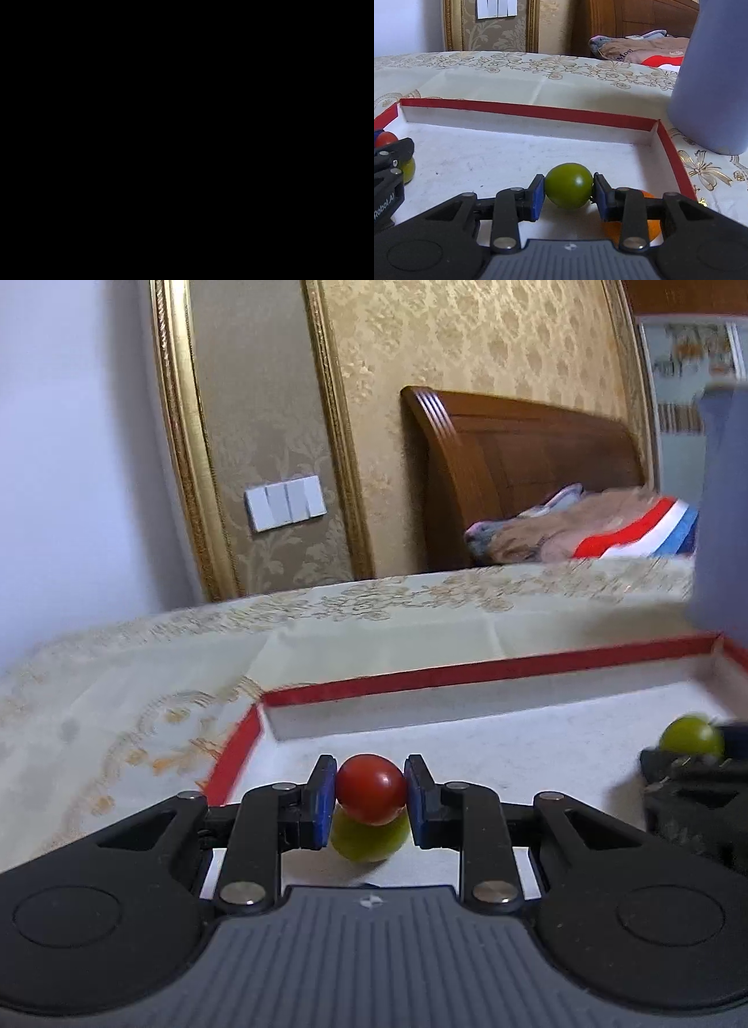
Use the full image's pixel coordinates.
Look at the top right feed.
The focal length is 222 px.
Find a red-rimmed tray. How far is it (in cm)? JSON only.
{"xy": [529, 111], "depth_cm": 22.9}
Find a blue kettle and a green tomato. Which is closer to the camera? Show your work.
Blue kettle: pixel (733, 71), depth ~ 20.4 cm
Green tomato: pixel (569, 185), depth ~ 12.9 cm
Comparison: 12.9 < 20.4
Answer: green tomato
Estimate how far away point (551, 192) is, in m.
0.13
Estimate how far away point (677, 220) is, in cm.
6.4
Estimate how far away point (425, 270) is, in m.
0.04
